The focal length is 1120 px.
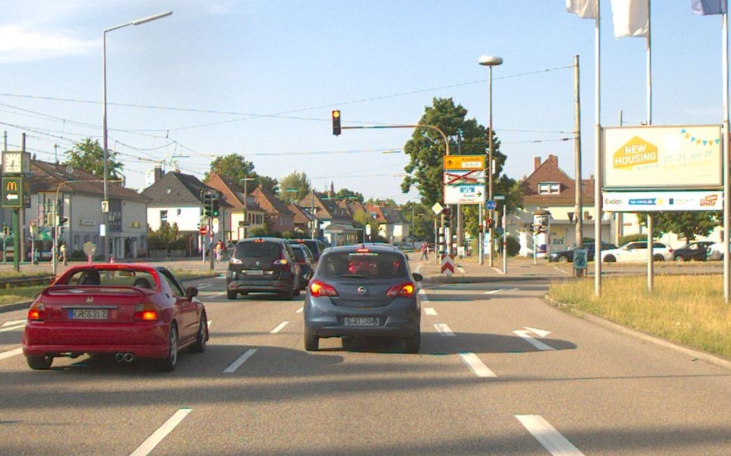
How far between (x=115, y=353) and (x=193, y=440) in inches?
146

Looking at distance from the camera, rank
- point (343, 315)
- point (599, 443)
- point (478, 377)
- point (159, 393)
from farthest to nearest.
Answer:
1. point (343, 315)
2. point (478, 377)
3. point (159, 393)
4. point (599, 443)

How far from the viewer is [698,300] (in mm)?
28400

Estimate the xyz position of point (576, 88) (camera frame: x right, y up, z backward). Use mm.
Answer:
(9817, 6212, -52618)

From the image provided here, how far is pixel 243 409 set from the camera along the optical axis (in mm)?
10399

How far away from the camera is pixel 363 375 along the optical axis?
13.3 meters

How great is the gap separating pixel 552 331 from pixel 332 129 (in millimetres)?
34640

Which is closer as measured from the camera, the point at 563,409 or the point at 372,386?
the point at 563,409

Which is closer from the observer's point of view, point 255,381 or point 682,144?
point 255,381

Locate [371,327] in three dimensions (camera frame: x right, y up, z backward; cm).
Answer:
(8, -132, -1556)

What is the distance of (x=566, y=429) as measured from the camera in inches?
374

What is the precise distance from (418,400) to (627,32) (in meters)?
22.7

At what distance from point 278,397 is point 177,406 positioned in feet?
3.85

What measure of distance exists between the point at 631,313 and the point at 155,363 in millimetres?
13244

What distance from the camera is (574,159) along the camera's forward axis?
52.6 metres

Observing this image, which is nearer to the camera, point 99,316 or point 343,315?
point 99,316

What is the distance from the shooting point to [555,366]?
14.4m

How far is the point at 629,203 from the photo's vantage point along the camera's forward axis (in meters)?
29.2

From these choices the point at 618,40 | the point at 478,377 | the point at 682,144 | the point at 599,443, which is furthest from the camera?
the point at 618,40

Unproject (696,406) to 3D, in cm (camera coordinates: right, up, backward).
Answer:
(328, -169, -1110)

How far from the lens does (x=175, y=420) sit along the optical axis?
963 centimetres

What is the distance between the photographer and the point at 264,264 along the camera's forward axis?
30.2 m

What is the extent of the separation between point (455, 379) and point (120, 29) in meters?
28.7
